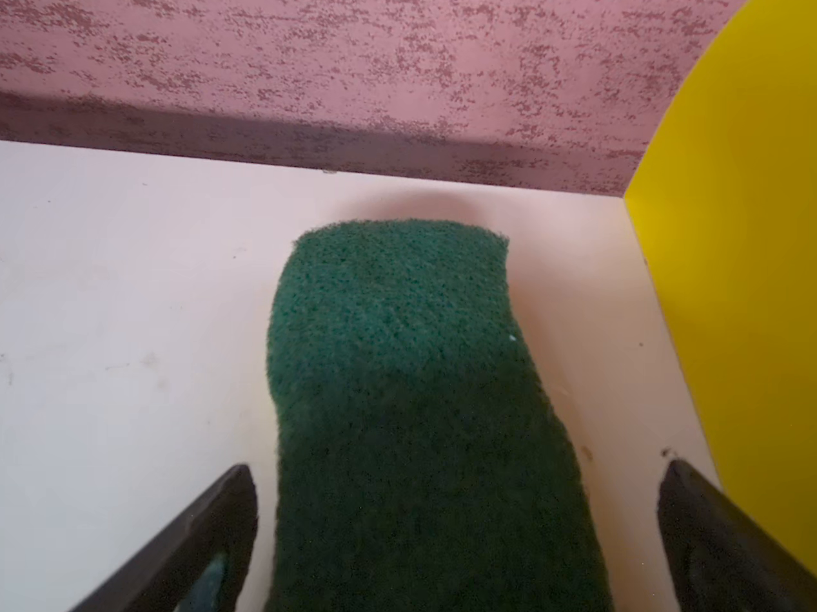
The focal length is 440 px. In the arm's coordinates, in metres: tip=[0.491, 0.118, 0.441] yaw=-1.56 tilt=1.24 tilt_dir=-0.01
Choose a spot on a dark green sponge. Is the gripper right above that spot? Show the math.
Dark green sponge: pixel (409, 369)
Spot straight below the gripper: (445, 493)
Error right in the image: about -0.010 m
Error up in the image: about 0.024 m
Image right, in the arm's axes = (cos(yaw), sin(yaw)) = (cos(-1.56), sin(-1.56)) = (0.011, -1.000)
Image up, in the arm's axes = (-sin(yaw), cos(yaw)) = (1.000, 0.011)
Move = error right * image right + error up * image up = -0.010 * (0.011, -1.000) + 0.024 * (1.000, 0.011) = (0.024, 0.010) m
New position = tip + move = (0.491, 0.118) + (0.024, 0.010) = (0.515, 0.128) m
Distance to move = sqrt(0.024^2 + 0.010^2) = 0.026 m
Lined up (within 0.02 m)? 0.026 >= 0.02, so no
